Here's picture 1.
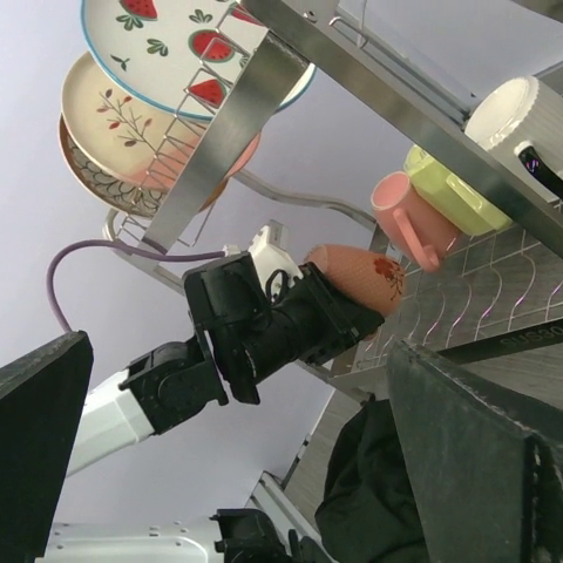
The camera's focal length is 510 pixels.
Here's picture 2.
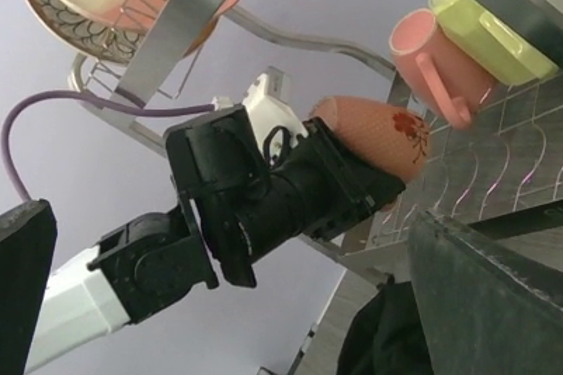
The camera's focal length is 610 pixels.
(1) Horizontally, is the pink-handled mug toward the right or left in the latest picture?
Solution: right
